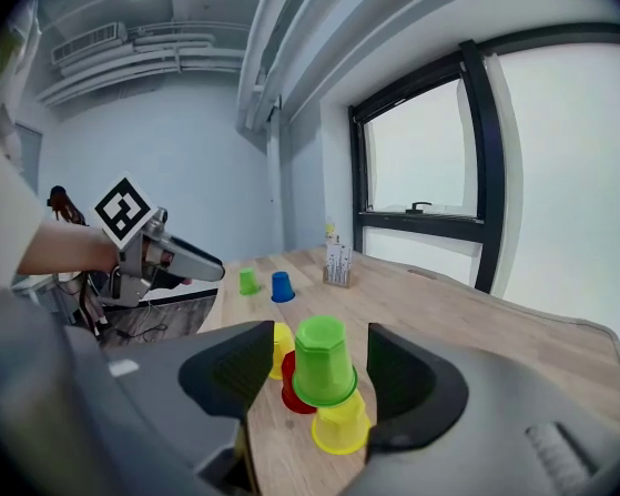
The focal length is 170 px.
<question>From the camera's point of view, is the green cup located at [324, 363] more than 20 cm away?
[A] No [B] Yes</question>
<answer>A</answer>
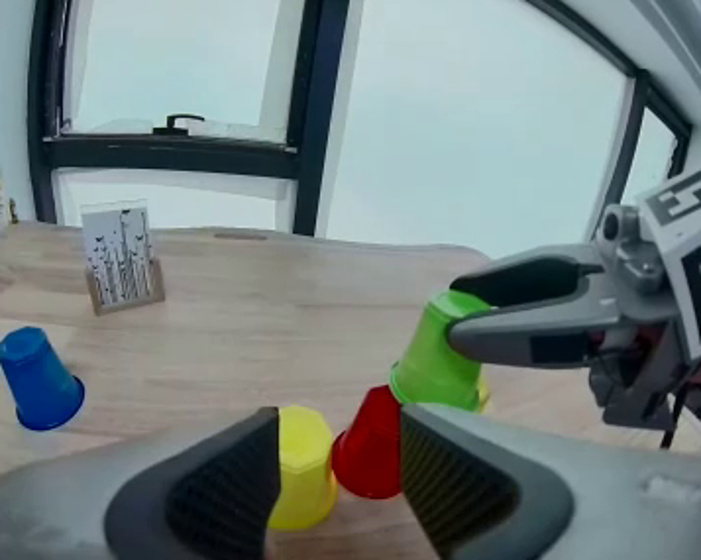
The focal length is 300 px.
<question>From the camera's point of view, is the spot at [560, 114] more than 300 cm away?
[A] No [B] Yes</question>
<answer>A</answer>
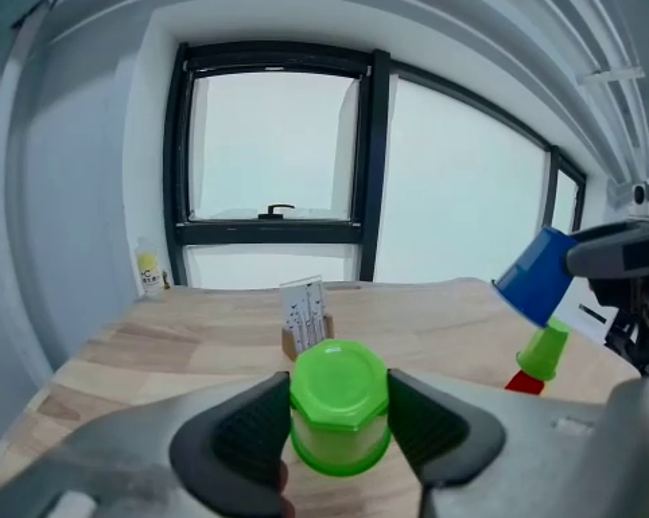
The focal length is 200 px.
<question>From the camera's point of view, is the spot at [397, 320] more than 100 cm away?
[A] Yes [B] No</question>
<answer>B</answer>
